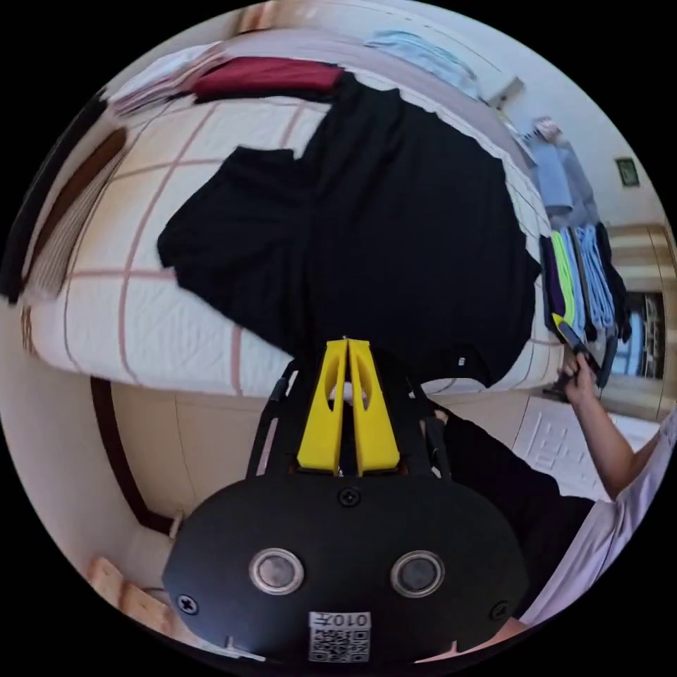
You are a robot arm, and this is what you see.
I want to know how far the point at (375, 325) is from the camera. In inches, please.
Somewhere near 11.6 inches.
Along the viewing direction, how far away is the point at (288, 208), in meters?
I'd say 0.246 meters.
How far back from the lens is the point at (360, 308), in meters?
Roughly 0.290 meters from the viewpoint.
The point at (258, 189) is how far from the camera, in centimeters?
About 22.9 centimeters.
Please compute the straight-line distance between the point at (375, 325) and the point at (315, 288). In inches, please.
~4.1 inches
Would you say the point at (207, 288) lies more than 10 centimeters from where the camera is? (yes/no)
Yes.
